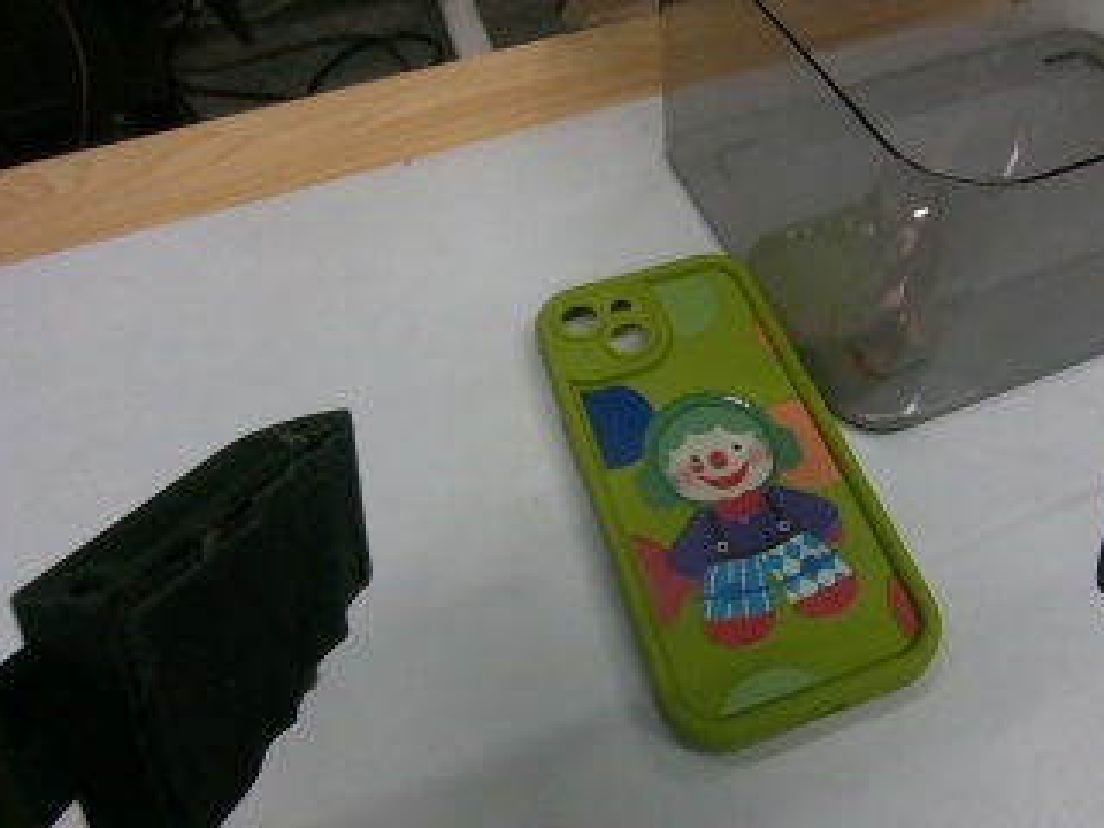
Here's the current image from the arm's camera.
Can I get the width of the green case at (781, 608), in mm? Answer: 73 mm
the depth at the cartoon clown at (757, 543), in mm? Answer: 204 mm
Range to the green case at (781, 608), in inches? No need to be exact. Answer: 8 in
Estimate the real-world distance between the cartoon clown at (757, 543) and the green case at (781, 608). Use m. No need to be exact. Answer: 0.02 m
